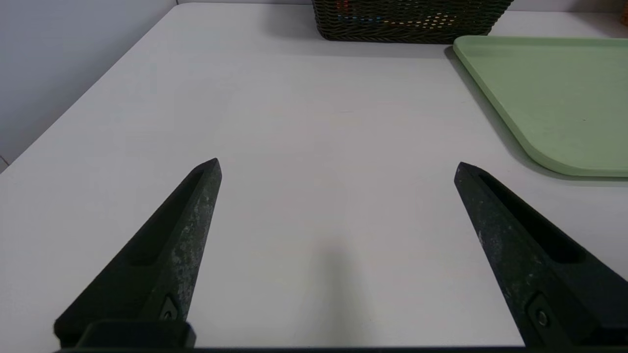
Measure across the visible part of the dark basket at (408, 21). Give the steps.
Real size ≈ 23.6 cm
Edge pixels: (316, 21), (495, 21)
Size in pixels = 495 − 316 = 179 px
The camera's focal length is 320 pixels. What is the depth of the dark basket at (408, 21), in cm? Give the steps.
Depth = focal length × real size / size in pixels = 320 × 23.6 / 179 = 42.2 cm
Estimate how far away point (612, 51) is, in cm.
42.4
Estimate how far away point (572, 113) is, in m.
0.314
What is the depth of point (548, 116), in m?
0.309
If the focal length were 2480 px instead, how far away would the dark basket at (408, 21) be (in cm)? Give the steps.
Depth = focal length × real size / size in pixels = 2480 × 23.6 / 179 = 327.0 cm
